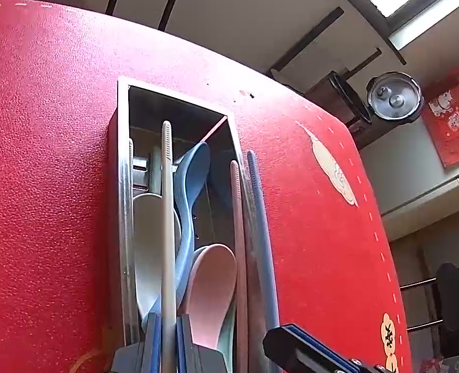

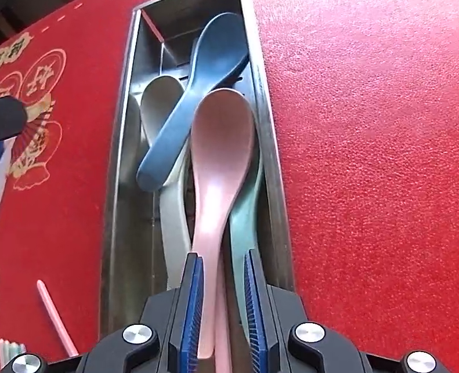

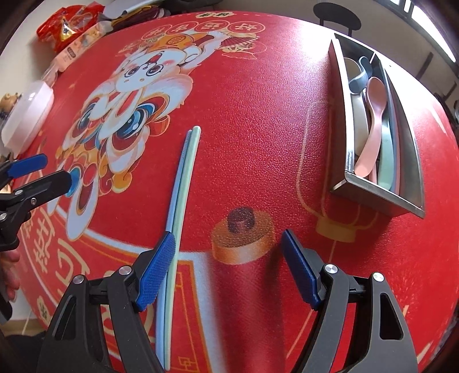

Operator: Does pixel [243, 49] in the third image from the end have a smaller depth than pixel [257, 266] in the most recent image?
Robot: No
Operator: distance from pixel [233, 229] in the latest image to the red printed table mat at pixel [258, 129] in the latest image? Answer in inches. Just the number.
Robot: 3.5
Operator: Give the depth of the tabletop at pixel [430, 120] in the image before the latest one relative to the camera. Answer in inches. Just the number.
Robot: 7.3
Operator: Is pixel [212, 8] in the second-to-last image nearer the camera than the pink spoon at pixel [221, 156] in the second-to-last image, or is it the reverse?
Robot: pink spoon at pixel [221, 156] in the second-to-last image
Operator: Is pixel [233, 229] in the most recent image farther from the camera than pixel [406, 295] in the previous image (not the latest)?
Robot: No
